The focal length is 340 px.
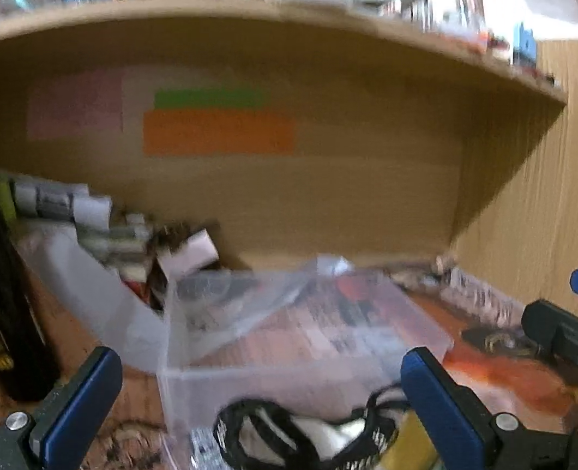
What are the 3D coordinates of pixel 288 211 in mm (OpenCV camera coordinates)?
(-1, -34, 494)

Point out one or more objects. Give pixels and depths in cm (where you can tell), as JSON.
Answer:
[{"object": "clear plastic box", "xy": [305, 332]}, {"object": "wooden shelf", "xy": [206, 28], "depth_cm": 23.8}, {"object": "black-trimmed white garment", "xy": [305, 439], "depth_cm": 19.7}]

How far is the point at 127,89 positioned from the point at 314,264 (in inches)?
14.76

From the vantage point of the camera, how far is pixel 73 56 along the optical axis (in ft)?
0.897

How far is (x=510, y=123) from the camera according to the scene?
42.0 cm

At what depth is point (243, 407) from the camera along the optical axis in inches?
7.98

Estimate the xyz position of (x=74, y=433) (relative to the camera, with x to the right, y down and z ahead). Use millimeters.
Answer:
(-54, 50, 61)

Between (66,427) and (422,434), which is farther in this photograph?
(422,434)

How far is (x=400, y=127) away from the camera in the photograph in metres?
0.495

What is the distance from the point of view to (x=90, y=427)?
7.0 cm

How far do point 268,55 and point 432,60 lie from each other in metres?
0.185

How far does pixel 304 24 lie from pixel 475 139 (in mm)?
416

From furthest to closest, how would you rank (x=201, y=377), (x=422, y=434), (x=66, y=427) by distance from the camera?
(x=201, y=377)
(x=422, y=434)
(x=66, y=427)

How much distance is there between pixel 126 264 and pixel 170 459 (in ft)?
0.727

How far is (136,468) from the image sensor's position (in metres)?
0.192

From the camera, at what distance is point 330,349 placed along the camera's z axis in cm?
37.2

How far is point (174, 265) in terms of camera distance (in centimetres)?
39.3

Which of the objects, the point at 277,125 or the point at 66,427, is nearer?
the point at 66,427
